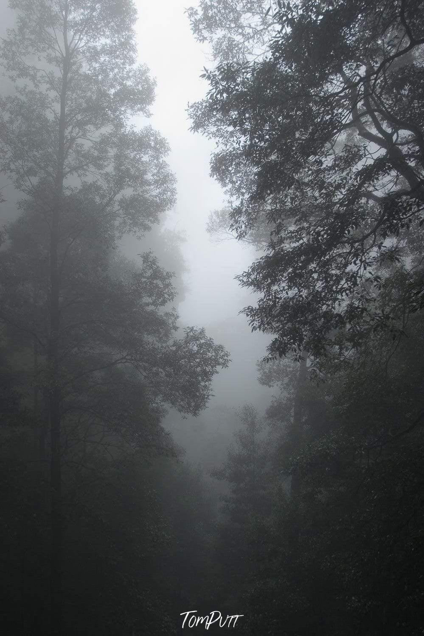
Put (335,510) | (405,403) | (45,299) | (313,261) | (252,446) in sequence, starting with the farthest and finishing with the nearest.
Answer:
(252,446)
(45,299)
(335,510)
(405,403)
(313,261)

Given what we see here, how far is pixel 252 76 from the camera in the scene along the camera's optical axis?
6.16 metres

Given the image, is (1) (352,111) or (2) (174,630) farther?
(2) (174,630)

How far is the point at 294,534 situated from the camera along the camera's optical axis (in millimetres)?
10969

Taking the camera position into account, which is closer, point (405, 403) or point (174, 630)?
point (405, 403)

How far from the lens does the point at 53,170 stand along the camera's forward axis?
32.3ft

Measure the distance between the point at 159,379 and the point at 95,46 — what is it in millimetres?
10168

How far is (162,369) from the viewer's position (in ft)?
32.0

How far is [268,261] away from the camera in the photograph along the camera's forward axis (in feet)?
22.7

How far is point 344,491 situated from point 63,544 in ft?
29.9

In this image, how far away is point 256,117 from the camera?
20.5ft

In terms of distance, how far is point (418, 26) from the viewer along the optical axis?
5.96 m

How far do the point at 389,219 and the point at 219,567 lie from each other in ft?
48.7

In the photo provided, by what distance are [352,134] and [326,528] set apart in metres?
12.5

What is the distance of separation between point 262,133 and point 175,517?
17.1 meters

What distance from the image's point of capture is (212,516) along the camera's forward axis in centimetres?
1909

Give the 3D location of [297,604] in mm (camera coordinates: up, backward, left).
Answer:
(-6903, -8336, -2056)

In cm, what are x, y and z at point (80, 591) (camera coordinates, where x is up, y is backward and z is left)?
(-805, -1018, 388)

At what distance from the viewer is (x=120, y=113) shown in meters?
10.7

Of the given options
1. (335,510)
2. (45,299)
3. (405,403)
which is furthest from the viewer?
(45,299)

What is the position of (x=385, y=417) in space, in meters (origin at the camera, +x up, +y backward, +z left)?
(-2.21, -7.65, -3.84)

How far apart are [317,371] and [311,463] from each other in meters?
6.90
